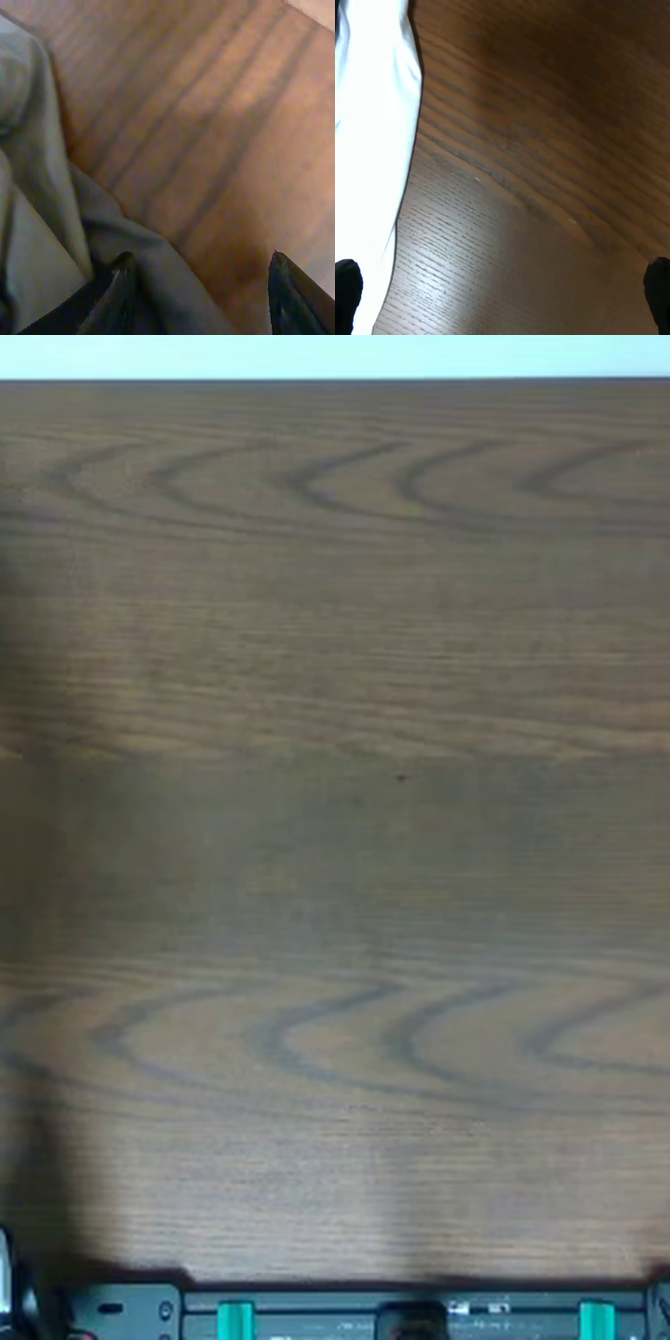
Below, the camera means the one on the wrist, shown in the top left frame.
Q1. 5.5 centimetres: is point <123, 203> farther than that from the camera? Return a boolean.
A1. True

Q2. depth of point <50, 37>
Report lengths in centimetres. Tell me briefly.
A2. The range from the camera to point <50, 37> is 13 centimetres.

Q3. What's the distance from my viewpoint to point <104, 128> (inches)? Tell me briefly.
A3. Looking through the camera, point <104, 128> is about 5 inches away.

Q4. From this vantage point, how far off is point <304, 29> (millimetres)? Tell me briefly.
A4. The range from the camera to point <304, 29> is 110 millimetres.

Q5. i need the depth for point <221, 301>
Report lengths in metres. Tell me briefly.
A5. Point <221, 301> appears at a camera distance of 0.10 metres.

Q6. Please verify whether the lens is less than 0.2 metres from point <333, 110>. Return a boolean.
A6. True

